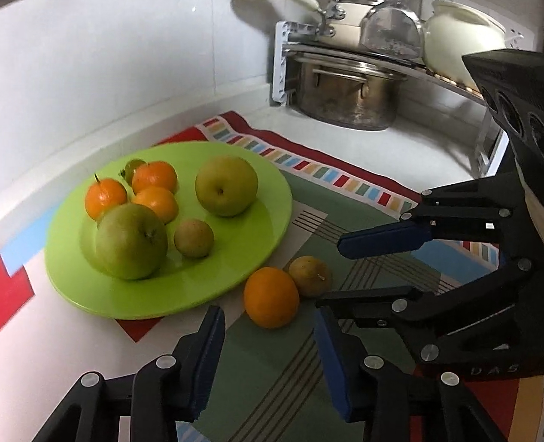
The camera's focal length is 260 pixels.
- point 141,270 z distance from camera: 5.7 inches
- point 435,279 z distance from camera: 7.0 inches
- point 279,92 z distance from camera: 17.6 inches
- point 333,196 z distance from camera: 9.9 inches
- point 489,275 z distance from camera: 3.0 inches
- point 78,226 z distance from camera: 7.4 inches
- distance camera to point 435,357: 2.7 inches
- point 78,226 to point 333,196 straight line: 9.5 inches
